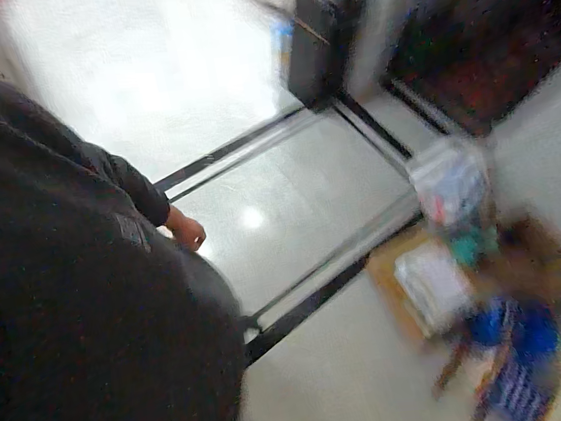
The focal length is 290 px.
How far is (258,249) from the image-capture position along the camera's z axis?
1881 millimetres

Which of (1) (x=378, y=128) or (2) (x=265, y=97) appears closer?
(1) (x=378, y=128)

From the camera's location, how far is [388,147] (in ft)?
6.085

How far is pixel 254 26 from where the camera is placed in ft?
6.497

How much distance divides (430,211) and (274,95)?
52.63 inches

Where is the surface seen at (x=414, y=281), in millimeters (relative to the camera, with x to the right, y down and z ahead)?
(682, 359, 1486)

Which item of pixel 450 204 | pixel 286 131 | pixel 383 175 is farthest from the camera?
pixel 286 131

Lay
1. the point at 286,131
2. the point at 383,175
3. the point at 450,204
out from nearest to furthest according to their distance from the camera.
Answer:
the point at 450,204, the point at 383,175, the point at 286,131

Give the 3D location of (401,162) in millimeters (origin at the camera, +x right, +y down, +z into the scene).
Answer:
(738, -295, 1779)

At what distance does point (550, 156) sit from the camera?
4.335ft

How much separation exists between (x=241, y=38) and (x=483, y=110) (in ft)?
5.205

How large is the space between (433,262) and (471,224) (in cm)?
26.7

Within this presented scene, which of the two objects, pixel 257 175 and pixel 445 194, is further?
pixel 257 175

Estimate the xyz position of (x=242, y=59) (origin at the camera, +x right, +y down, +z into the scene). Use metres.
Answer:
(-0.266, -1.066, 2.066)

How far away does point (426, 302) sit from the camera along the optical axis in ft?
4.649

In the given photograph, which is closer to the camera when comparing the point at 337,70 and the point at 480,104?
the point at 480,104

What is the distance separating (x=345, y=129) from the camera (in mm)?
2013

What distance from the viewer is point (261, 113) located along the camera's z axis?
2.228 m

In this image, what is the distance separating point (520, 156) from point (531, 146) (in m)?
0.056

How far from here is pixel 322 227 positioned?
1879 mm

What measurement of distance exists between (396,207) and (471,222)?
1.257 feet

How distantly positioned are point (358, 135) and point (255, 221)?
91.5cm

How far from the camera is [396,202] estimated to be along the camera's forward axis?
5.663ft
